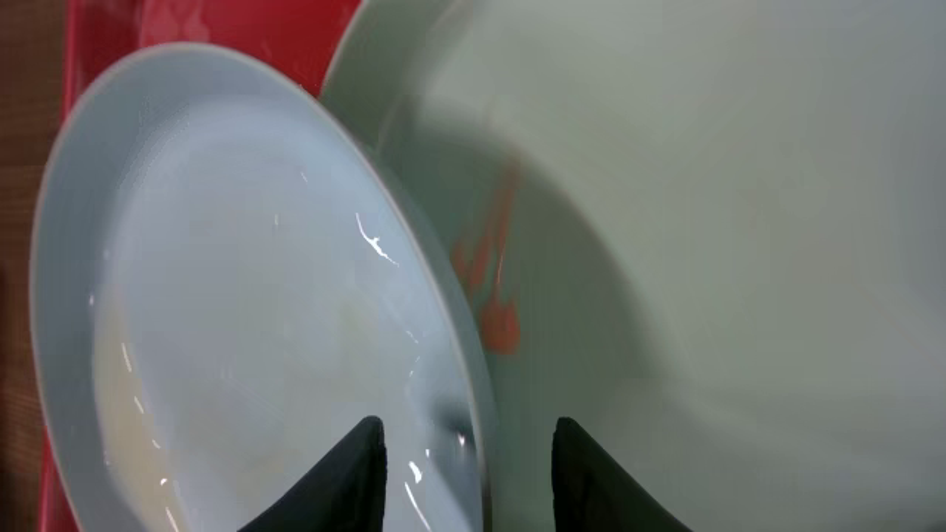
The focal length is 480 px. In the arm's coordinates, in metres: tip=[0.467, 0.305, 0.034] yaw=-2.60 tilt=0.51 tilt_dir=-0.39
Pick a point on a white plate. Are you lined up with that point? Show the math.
White plate: at (725, 126)
Going straight down, the gripper lands at: (506, 396)
Error right in the picture: about 0.049 m
Error up in the picture: about 0.065 m
Picture right, in the arm's axes = (cos(yaw), sin(yaw)) = (cos(-2.60), sin(-2.60)) = (-0.857, -0.516)
Picture up, in the arm's axes = (-sin(yaw), cos(yaw)) = (0.516, -0.857)
Move = error right * picture right + error up * picture up = 0.049 * (-0.857, -0.516) + 0.065 * (0.516, -0.857) = (-0.008, -0.081) m
Target = tip + move = (0.467, 0.305) + (-0.008, -0.081) = (0.459, 0.224) m
Length of the move = sqrt((-0.008)^2 + (-0.081)^2) = 0.081 m
Lined up (within 0.02 m)? 0.081 >= 0.02, so no
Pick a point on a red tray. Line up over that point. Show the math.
Red tray: at (290, 36)
Going straight down, the gripper lands at: (506, 396)
Error right in the picture: about -0.069 m
Error up in the picture: about 0.103 m
Picture right, in the arm's axes = (cos(yaw), sin(yaw)) = (cos(-2.60), sin(-2.60)) = (-0.857, -0.516)
Picture up, in the arm's axes = (-sin(yaw), cos(yaw)) = (0.516, -0.857)
Move = error right * picture right + error up * picture up = -0.069 * (-0.857, -0.516) + 0.103 * (0.516, -0.857) = (0.112, -0.053) m
Target = tip + move = (0.467, 0.305) + (0.112, -0.053) = (0.579, 0.252) m
Length of the move = sqrt(0.112^2 + (-0.053)^2) = 0.124 m
Lined up before moving (within 0.02 m)? 0.124 >= 0.02, so no
